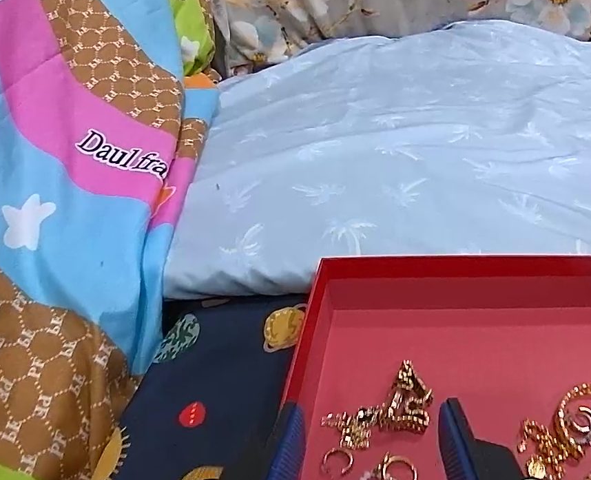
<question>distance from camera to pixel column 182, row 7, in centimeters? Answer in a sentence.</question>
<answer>The z-distance from the camera to pixel column 182, row 7 is 73.4 centimeters.</answer>
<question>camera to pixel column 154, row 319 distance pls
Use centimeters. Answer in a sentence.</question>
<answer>Pixel column 154, row 319 lies at roughly 33.7 centimeters from the camera.</answer>
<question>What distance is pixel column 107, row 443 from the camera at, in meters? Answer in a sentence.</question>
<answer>The distance between the lens and pixel column 107, row 443 is 0.264 meters.</answer>
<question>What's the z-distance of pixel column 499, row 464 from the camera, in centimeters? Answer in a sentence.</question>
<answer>Pixel column 499, row 464 is at a depth of 7.5 centimeters.</answer>
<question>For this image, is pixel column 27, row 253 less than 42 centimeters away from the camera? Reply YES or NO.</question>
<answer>YES.</answer>
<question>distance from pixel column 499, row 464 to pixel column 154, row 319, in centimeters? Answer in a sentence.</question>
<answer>The distance of pixel column 499, row 464 from pixel column 154, row 319 is about 30.9 centimeters.</answer>
